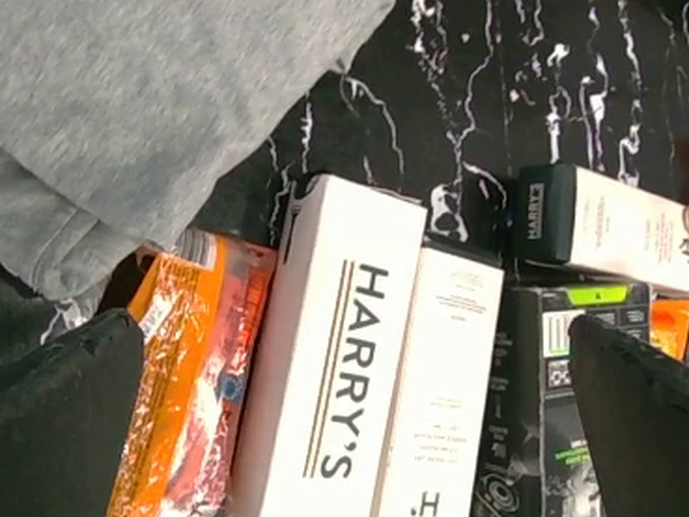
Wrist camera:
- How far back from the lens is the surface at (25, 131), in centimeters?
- 26.5 centimeters.
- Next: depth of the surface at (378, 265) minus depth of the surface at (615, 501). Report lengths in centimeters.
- 21.3 centimeters.
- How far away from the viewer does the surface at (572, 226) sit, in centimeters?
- 40.0 centimeters.
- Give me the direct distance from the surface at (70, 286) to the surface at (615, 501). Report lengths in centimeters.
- 21.7 centimeters.
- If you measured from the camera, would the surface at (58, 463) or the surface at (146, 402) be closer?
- The surface at (58, 463).
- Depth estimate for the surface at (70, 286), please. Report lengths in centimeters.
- 27.7 centimeters.
